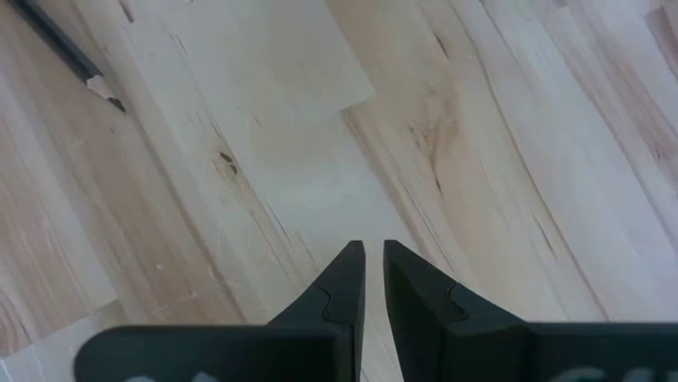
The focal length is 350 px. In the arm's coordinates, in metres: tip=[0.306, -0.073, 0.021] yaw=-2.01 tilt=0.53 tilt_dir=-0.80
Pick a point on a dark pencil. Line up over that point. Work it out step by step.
Dark pencil: pixel (64, 45)
Where the gripper would land: (346, 249)
Error right in the picture ≈ -0.113 m
Error up in the picture ≈ 0.078 m
Picture right, in the arm's axes = (cos(yaw), sin(yaw)) = (cos(-2.01), sin(-2.01)) = (-0.425, -0.905)
Picture up, in the arm's axes = (-sin(yaw), cos(yaw)) = (0.905, -0.425)
Move = error right × picture right + error up × picture up = -0.113 × (-0.425, -0.905) + 0.078 × (0.905, -0.425) = (0.119, 0.069) m
New position = tip + move = (0.306, -0.073) + (0.119, 0.069) = (0.425, -0.004) m
Length of the move = √(0.119² + 0.069²) = 0.138 m
Already lined up (within 0.02 m)? 0.138 ≥ 0.02, so no
